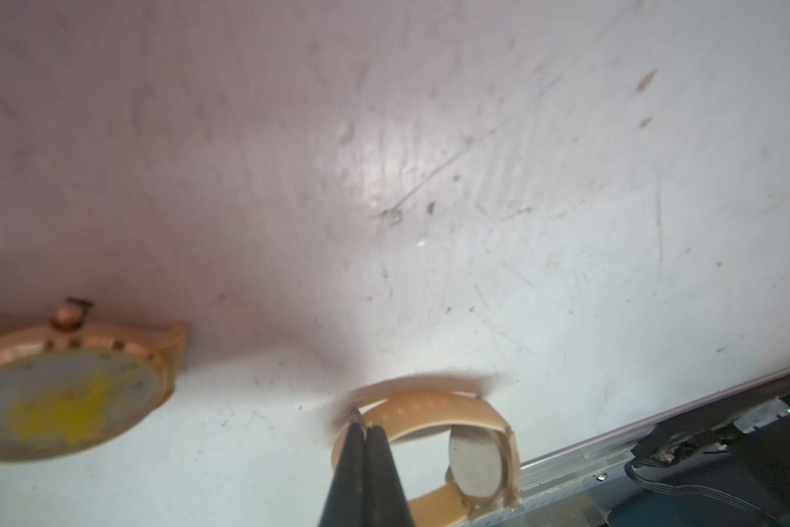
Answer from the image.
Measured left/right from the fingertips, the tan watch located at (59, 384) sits 5.1 centimeters left.
